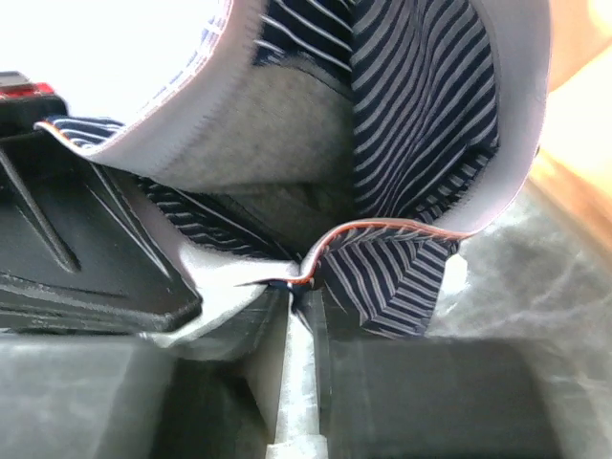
Operator: whats closer to the camera the spot at pixel (x=14, y=197) or the spot at pixel (x=530, y=339)
[A] the spot at pixel (x=14, y=197)
[B] the spot at pixel (x=530, y=339)
Robot: A
Operator: Depth estimate for the pale inner waistband at (x=214, y=88), please.
[A] 50 mm
[B] 223 mm
[C] 105 mm
[D] 471 mm
Robot: C
Operator: Guess how far the spot at pixel (x=559, y=263) is from the lens.
[A] 299 mm
[B] 106 mm
[C] 502 mm
[D] 178 mm
Robot: A
